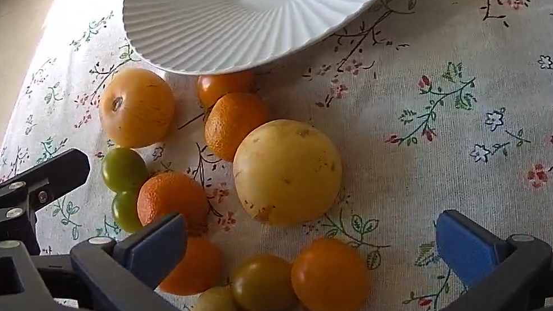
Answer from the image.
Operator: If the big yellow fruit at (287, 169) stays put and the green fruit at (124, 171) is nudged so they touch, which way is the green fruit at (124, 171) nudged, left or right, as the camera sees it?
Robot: Right.
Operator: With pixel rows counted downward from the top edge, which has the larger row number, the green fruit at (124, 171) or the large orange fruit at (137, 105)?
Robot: The green fruit.
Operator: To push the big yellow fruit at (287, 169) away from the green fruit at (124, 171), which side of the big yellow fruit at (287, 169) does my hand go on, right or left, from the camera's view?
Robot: Left.
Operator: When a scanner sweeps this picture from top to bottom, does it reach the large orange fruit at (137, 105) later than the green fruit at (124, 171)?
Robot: No.
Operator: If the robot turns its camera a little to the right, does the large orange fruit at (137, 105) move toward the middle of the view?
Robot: No.
